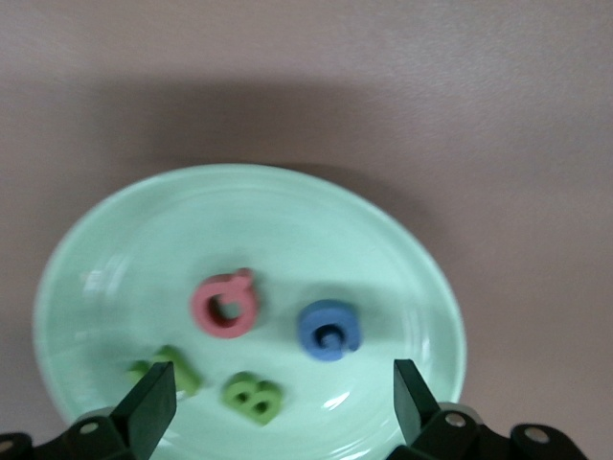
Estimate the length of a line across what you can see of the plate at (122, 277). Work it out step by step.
Real size ≈ 18.4 cm
Edge pixels: (35, 312), (459, 312)
Size in the image = 459 - 35 = 424 px
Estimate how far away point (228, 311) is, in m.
0.186
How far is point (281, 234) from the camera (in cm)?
17.1
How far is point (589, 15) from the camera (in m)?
0.140
